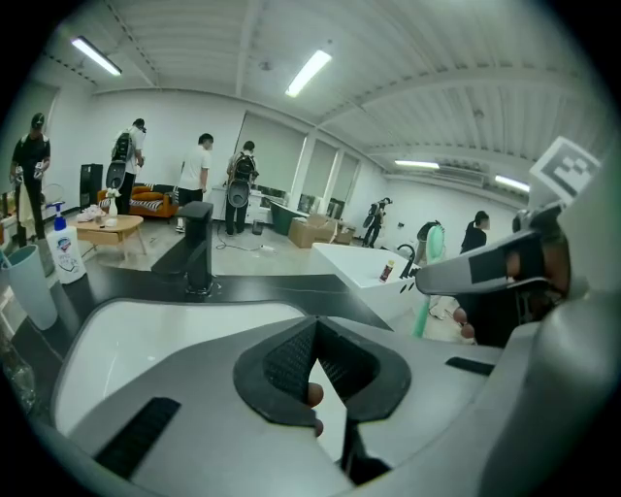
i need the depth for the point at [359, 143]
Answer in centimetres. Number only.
345.0
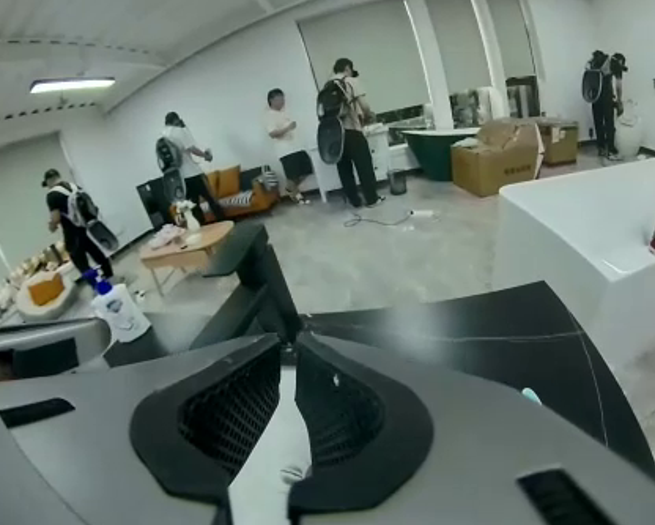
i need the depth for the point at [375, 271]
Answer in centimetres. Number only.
166.0
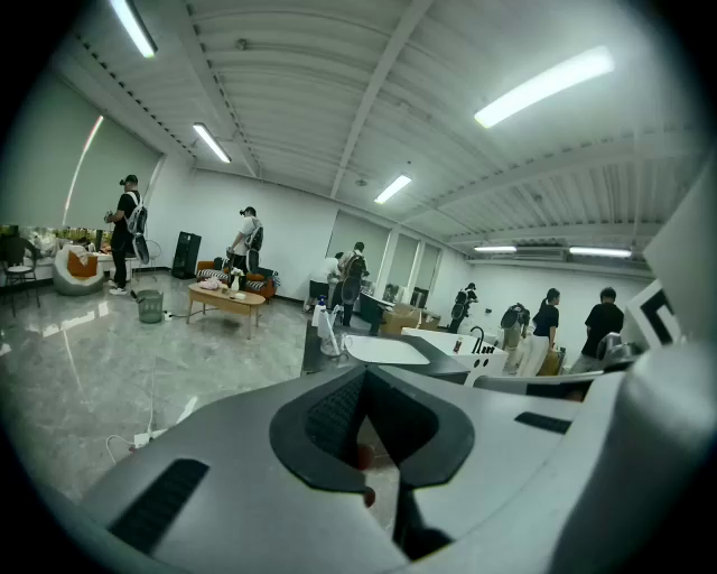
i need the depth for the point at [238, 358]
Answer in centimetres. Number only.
134.3
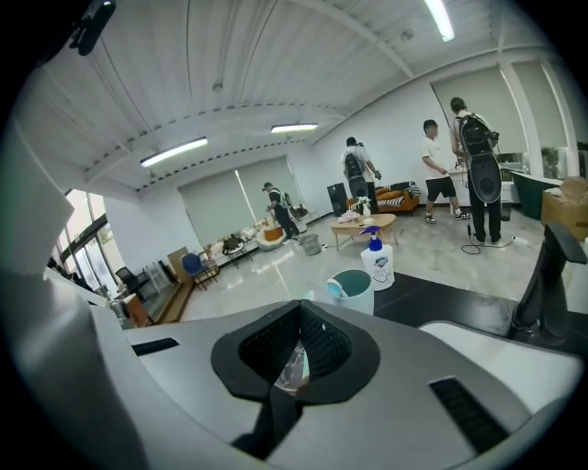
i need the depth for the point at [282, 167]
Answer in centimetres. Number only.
429.7
